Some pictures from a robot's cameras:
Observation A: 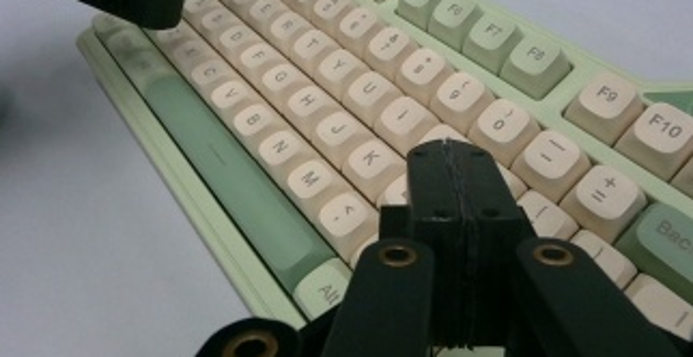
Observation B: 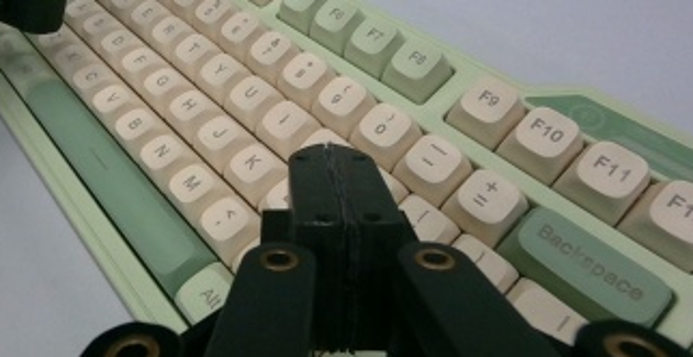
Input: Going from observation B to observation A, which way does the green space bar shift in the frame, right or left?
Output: right
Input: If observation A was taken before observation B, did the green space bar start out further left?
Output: no
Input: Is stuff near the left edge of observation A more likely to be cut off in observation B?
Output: yes
